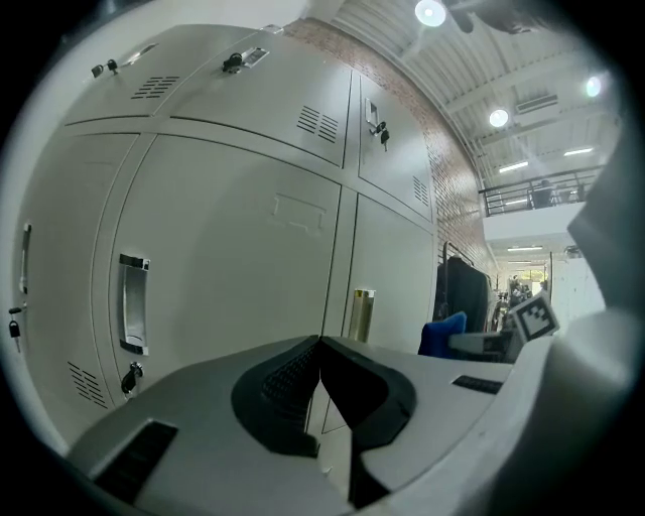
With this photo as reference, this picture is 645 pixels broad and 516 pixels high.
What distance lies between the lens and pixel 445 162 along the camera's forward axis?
1.624m

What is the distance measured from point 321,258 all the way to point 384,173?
21.0 cm

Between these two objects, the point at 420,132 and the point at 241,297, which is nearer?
the point at 241,297

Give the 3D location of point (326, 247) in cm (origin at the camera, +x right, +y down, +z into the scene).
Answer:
(0.3, -1.3, 18.9)

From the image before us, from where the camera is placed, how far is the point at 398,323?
0.838 feet

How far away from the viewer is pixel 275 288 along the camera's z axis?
157 millimetres

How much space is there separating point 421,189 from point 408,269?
21.6cm

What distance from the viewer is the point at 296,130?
0.175 metres

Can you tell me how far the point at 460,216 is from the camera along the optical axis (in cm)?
168.5

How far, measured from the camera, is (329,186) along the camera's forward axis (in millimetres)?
195

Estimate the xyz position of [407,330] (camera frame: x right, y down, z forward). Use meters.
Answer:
(0.172, 0.148, 0.271)

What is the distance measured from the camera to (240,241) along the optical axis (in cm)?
14.2

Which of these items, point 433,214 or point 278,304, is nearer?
point 278,304

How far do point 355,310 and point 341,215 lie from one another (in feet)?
0.444

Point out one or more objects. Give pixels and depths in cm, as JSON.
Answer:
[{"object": "lockers", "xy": [232, 262], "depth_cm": 13.8}]

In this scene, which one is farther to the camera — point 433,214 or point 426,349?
point 433,214

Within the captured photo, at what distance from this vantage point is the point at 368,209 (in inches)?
8.94

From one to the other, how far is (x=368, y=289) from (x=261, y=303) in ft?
0.492
